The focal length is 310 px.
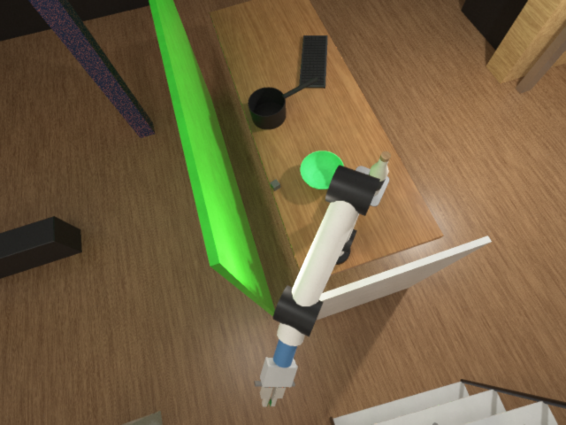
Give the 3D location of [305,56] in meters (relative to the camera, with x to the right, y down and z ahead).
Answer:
(0.116, -0.802, 1.587)

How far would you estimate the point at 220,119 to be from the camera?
2.290m

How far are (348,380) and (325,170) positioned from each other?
1.071 meters

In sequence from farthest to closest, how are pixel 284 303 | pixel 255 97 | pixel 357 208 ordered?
pixel 255 97, pixel 284 303, pixel 357 208

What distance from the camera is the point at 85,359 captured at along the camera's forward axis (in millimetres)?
1700

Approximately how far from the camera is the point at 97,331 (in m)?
1.755

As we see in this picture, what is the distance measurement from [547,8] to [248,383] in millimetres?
2666

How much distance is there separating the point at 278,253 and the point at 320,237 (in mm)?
1228

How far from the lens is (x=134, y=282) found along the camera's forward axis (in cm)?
185.2

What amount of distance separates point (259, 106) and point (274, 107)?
74 millimetres

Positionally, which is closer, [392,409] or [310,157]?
[310,157]

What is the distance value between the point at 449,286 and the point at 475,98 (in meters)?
1.382

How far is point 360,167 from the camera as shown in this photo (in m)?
1.222

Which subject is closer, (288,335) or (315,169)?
(288,335)

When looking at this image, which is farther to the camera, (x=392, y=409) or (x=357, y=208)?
(x=392, y=409)

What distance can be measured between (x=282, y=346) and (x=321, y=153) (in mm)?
842

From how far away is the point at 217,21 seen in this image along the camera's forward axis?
69.52 inches

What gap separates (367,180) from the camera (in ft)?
2.012

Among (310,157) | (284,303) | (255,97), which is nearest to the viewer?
(284,303)

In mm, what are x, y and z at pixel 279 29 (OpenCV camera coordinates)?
(-22, -1006, 1703)

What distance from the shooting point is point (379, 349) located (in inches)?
63.62

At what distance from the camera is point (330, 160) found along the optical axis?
132.2cm

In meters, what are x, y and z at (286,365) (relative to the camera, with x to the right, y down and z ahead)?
(0.007, 0.350, 0.708)
